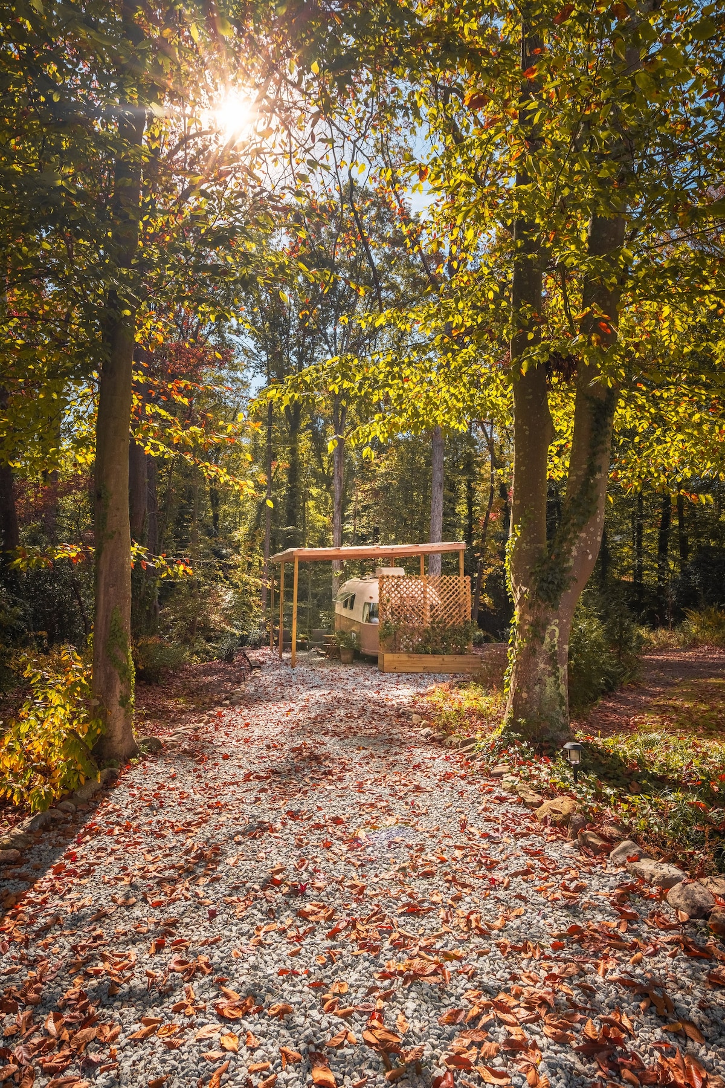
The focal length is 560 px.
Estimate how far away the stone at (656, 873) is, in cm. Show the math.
Opposite edges: (626, 864), (682, 880)
Physical size ≈ 32.4 cm
Apparent size = √((682 - 626)² + (880 - 864)²) = 58 px
Depth = focal length × physical size / apparent size = 560 × 32.4 / 58 = 312.8 cm
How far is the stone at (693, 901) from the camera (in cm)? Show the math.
Opposite edges: (671, 887), (712, 909)
Physical size ≈ 23.5 cm
Apparent size = √((712 - 671)² + (909 - 887)²) = 47 px
Depth = focal length × physical size / apparent size = 560 × 23.5 / 47 = 280.0 cm
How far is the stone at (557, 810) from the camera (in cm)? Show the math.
Opposite edges: (534, 811), (575, 811)
Physical size ≈ 28.8 cm
Apparent size = 575 - 534 = 41 px
Depth = focal length × physical size / apparent size = 560 × 28.8 / 41 = 393.4 cm
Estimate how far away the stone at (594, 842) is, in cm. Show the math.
Opposite edges: (578, 832), (610, 853)
Physical size ≈ 23.8 cm
Apparent size = √((610 - 578)² + (853 - 832)²) = 38 px
Depth = focal length × physical size / apparent size = 560 × 23.8 / 38 = 350.7 cm
